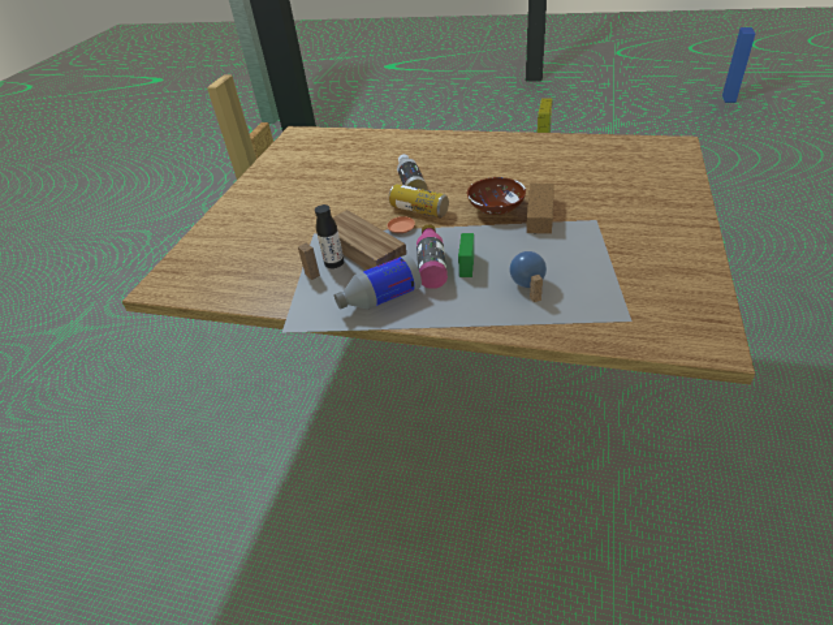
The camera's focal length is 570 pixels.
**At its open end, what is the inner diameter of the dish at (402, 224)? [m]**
0.059

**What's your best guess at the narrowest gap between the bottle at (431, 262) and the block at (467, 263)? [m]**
0.024

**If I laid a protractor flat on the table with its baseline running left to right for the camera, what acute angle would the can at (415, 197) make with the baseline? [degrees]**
30

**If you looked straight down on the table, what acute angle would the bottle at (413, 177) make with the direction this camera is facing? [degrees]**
8

